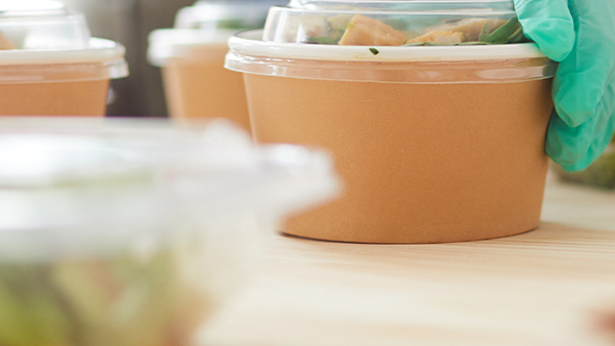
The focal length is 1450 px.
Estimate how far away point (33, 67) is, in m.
0.679
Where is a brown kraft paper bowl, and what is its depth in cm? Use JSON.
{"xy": [412, 141], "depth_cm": 60.4}
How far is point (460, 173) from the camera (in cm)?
61.2
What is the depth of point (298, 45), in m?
0.610
